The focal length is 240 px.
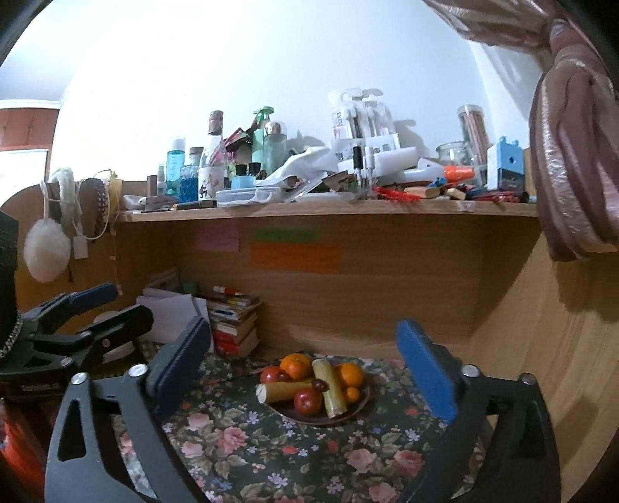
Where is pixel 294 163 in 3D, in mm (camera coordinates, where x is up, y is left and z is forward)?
(128, 12, 311)

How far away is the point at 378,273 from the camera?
0.47 metres

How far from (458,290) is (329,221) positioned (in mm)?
314

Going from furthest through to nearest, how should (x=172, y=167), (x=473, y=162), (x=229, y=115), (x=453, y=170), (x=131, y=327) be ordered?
(x=229, y=115) → (x=172, y=167) → (x=473, y=162) → (x=453, y=170) → (x=131, y=327)

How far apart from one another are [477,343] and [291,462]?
0.41 meters

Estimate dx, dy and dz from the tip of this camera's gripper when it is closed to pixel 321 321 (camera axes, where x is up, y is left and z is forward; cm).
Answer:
(-11.2, -4.0, 40.2)

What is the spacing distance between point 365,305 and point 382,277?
0.07m

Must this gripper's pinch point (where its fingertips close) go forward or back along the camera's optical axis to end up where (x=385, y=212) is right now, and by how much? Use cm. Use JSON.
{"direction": "forward", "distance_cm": 11.6}

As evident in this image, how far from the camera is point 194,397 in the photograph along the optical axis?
1.186ft

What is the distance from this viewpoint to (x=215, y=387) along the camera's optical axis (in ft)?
1.32

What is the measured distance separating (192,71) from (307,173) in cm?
62.9

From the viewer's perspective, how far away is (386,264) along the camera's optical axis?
46.4 cm

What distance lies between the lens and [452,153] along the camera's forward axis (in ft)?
0.94

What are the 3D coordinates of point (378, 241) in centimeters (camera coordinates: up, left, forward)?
(3.1, -15.1, 46.0)

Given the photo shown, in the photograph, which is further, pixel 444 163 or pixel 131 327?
pixel 444 163

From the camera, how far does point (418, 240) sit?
17.07 inches

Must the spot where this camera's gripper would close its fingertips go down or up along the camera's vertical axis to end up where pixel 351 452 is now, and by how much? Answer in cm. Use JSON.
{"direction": "down", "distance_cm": 24.7}

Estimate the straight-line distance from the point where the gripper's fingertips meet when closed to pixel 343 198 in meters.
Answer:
0.17

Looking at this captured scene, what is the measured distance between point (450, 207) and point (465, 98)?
14.79 inches

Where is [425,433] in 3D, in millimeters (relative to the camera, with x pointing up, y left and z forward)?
(-280, -194, 264)

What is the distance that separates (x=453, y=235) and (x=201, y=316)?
1.831ft

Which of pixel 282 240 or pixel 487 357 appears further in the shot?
pixel 282 240

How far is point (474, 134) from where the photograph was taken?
29.7cm

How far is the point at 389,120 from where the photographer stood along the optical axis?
0.37 m

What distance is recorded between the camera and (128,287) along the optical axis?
1.512 feet

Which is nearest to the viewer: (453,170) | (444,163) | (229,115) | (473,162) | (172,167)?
(453,170)

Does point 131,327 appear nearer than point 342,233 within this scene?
Yes
